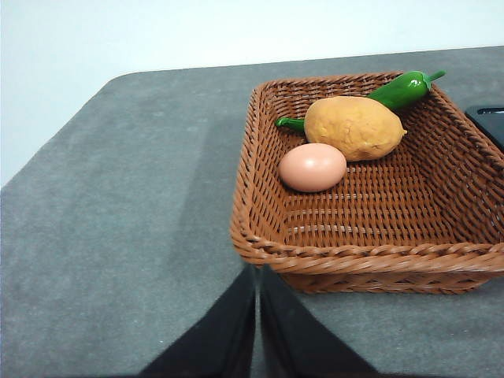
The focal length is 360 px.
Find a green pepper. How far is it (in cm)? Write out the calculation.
Pixel: (405, 87)
Edge pixels: (401, 75), (415, 100)
Size in the image = sqrt((415 - 401)^2 + (100 - 75)^2) = 29 px
Actual size ≈ 3.1 cm
Depth = focal length * actual size / size in the image = 360 * 3.1 / 29 = 38.5 cm
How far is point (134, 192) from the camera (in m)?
0.37
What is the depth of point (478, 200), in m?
0.26
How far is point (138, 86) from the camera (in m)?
0.65
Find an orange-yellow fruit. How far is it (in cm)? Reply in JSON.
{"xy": [353, 128], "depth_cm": 32.6}
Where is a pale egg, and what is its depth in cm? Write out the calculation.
Pixel: (312, 167)
Edge pixels: (278, 168), (346, 168)
Size in the image = 346 - 278 = 68 px
Actual size ≈ 5.9 cm
Depth = focal length * actual size / size in the image = 360 * 5.9 / 68 = 31.2 cm
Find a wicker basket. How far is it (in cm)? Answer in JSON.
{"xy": [370, 264], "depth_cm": 19.1}
